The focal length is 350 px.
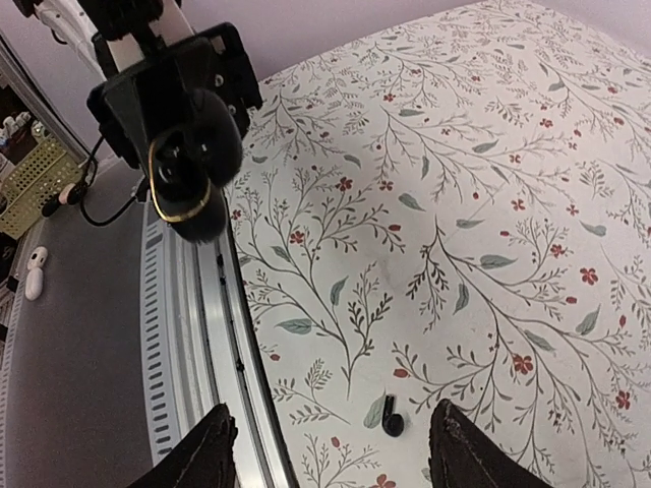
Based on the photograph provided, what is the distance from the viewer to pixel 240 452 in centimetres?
23.5

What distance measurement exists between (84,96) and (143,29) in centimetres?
55.3

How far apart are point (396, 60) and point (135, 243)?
1.550 feet

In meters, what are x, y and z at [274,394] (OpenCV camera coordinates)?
(-0.042, 0.122, 0.257)

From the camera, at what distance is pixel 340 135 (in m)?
0.41

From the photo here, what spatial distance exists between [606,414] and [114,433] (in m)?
0.43

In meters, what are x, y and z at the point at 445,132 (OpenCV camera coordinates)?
(0.133, -0.124, 0.365)

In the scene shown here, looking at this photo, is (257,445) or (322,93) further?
(322,93)

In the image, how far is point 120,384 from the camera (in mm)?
301

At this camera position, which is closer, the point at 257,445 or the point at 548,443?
the point at 548,443

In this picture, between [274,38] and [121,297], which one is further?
[274,38]

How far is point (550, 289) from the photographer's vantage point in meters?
0.23

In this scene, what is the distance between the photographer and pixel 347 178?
0.37 m

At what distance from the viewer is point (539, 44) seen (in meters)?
0.42

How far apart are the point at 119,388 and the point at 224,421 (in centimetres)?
30.2

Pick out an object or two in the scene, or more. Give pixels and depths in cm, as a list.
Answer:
- metal rail (194,337): 31.1 cm
- small black earbud (394,423): 21.2 cm

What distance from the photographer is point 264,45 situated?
59.2 cm

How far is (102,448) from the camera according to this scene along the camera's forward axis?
0.26 metres
